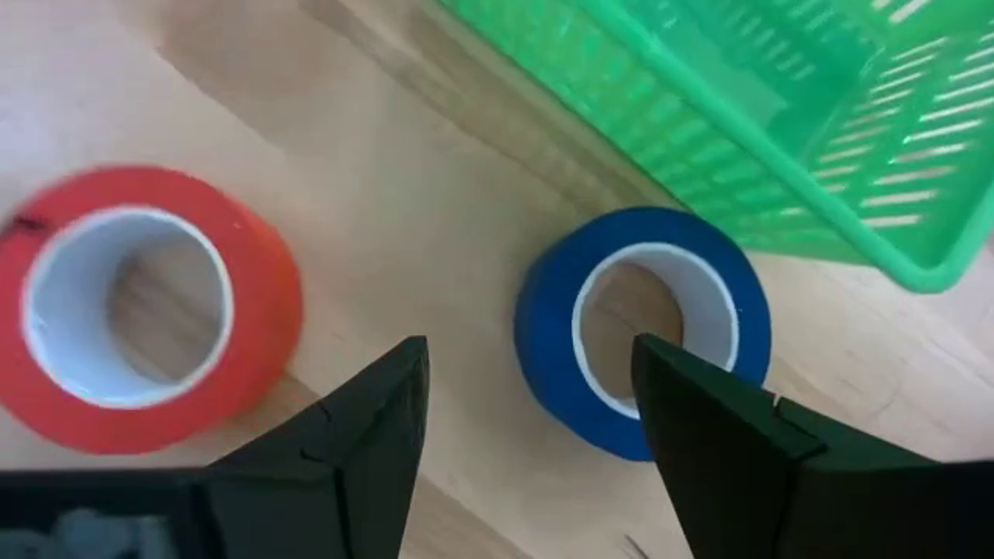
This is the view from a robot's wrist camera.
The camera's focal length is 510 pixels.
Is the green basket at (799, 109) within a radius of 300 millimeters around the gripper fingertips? yes
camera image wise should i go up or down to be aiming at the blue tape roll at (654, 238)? That's a move up.
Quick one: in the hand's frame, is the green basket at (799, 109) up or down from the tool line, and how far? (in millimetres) The up/down move of the end effector in its own frame that lines it up with the green basket at (799, 109) is 50 millimeters up.
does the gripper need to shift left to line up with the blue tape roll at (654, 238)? no
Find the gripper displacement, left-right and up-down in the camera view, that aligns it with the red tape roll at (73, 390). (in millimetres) Move 96 millimeters left and 1 millimeter down to align with the red tape roll at (73, 390).
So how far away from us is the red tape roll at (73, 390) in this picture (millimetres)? Maybe 102 millimeters.
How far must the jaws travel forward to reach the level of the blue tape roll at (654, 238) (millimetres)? Roughly 30 millimeters.
